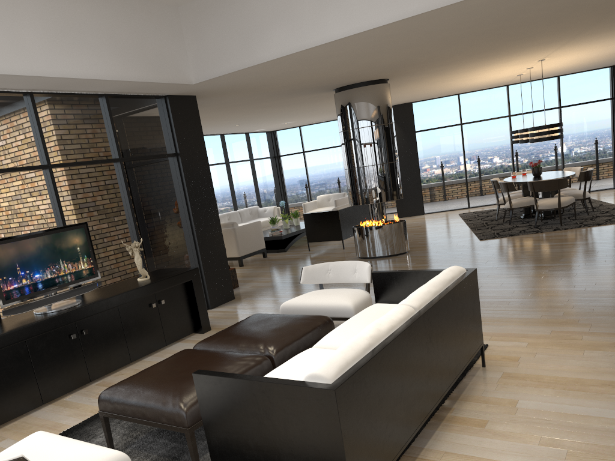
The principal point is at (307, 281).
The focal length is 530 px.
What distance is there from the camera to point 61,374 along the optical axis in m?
4.62

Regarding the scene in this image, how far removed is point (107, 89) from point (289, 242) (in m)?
5.86

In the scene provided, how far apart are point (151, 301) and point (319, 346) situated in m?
2.64

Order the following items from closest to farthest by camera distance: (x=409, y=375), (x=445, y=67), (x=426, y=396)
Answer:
(x=409, y=375) → (x=426, y=396) → (x=445, y=67)

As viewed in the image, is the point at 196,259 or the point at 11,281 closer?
the point at 11,281

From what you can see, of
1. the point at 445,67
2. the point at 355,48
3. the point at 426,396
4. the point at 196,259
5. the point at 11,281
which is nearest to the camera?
the point at 426,396

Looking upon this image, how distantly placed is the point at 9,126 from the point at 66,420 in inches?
111

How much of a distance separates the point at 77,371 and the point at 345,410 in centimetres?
340

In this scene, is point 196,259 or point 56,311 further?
point 196,259

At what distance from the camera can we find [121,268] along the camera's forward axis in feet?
19.6

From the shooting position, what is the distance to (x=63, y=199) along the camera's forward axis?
5414mm

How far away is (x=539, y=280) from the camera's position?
592cm

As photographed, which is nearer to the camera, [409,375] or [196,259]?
[409,375]

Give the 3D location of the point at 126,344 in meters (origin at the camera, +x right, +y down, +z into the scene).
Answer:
(-1.77, 0.62, 5.18)

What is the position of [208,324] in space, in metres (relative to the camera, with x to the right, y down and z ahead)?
(-1.12, 0.49, 5.99)

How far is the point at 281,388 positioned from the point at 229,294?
513 centimetres

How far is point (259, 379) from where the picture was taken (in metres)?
2.36

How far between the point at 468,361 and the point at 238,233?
271 inches

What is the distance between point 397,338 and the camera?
2627 millimetres

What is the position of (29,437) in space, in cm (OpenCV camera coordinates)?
(-150, 85, 287)

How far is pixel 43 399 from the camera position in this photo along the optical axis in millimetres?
4485

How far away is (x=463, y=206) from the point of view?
13169mm

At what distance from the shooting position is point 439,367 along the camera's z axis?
3104 millimetres
